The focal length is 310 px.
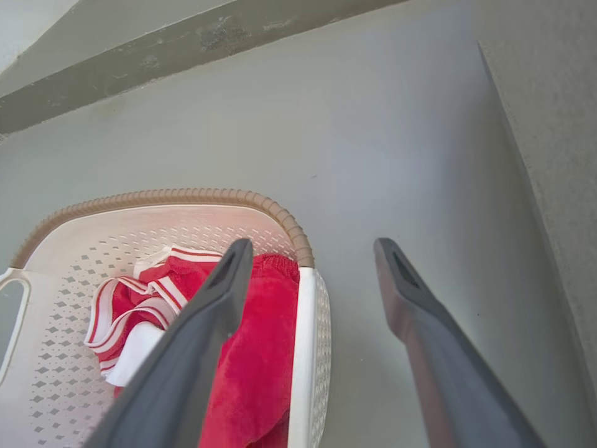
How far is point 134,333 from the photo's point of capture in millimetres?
298

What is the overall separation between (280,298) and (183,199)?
108mm

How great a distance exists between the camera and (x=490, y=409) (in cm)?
5.4

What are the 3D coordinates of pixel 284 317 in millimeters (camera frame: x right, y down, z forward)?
(-11, 74, 244)

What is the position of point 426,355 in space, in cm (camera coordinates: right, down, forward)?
(2.9, 3.0, 6.8)

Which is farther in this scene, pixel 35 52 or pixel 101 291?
pixel 35 52

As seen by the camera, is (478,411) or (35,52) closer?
(478,411)

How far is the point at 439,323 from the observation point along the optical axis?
2.83 inches

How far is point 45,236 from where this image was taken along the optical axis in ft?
0.86

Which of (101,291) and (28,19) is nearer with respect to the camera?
(101,291)

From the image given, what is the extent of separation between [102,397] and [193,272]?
171 mm

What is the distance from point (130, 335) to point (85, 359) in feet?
0.19

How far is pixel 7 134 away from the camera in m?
0.67

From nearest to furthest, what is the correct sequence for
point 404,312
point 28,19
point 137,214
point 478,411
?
point 478,411, point 404,312, point 137,214, point 28,19

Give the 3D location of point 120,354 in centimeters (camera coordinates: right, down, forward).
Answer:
(-17.6, 12.9, 29.9)

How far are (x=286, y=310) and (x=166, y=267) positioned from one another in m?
0.14

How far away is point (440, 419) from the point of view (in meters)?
0.06

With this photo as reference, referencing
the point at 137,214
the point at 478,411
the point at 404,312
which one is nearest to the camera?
the point at 478,411

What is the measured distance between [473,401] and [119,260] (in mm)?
345

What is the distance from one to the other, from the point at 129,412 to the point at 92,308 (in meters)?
0.32

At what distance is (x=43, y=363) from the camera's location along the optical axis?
27.2cm

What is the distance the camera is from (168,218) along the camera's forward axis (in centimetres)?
26.4

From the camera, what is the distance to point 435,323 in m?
0.07
